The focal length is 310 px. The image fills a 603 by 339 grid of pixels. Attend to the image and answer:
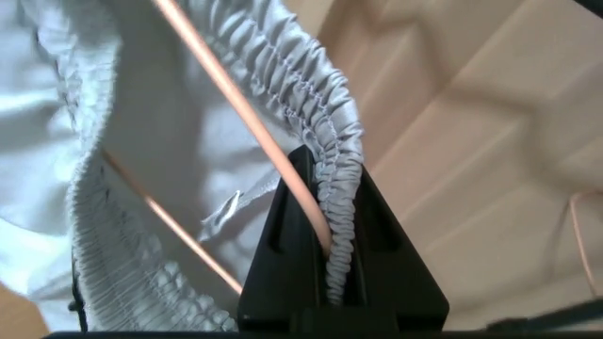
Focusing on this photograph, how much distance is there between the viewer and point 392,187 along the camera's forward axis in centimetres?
64.1

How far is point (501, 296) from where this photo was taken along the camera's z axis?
64.1 cm

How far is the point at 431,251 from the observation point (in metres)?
0.66
